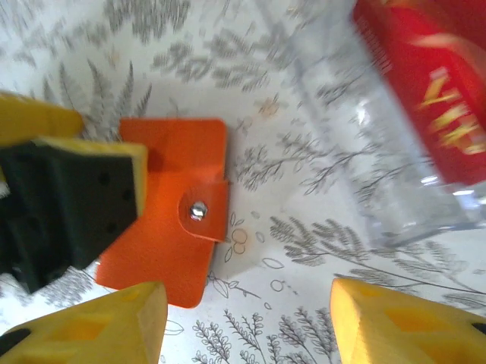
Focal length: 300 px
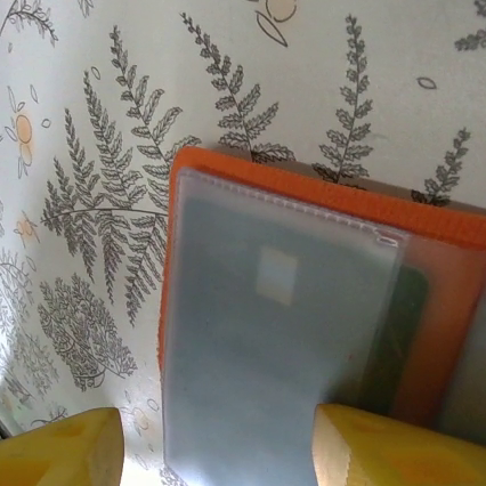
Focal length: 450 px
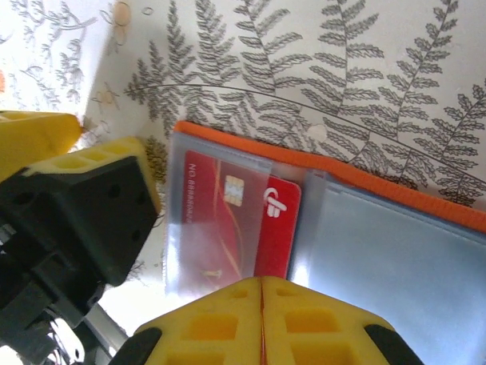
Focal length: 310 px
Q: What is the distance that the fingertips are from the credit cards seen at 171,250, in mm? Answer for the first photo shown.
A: 80 millimetres
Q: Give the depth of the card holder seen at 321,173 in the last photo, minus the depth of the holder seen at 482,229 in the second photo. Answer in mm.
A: 40 millimetres
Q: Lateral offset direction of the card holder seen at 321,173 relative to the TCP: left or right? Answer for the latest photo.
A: right
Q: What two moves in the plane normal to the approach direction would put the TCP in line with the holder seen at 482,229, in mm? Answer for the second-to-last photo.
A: right 40 millimetres / up 47 millimetres
